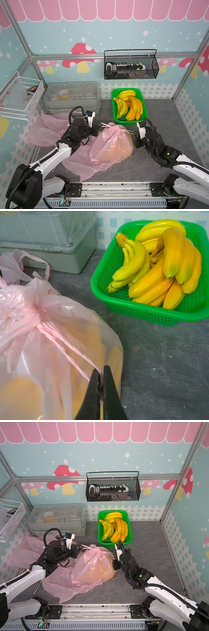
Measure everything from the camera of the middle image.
direct distance the bag near [8, 356]–the basket near [152, 318]: 284 mm
the basket near [152, 318] compared to the dull grey-green plastic box near [62, 259], nearer: The basket
distance camera to the bananas near [158, 270]: 282 mm
the bag near [8, 356] observed depth: 110 mm
distance from the bananas near [158, 270] to the spot at pixel [108, 387]: 281 mm
spatial distance the dull grey-green plastic box near [62, 259] to the spot at pixel [202, 231]: 456 mm
greater camera distance (the spot at pixel [113, 367], the table near [189, 364]): The table near [189, 364]
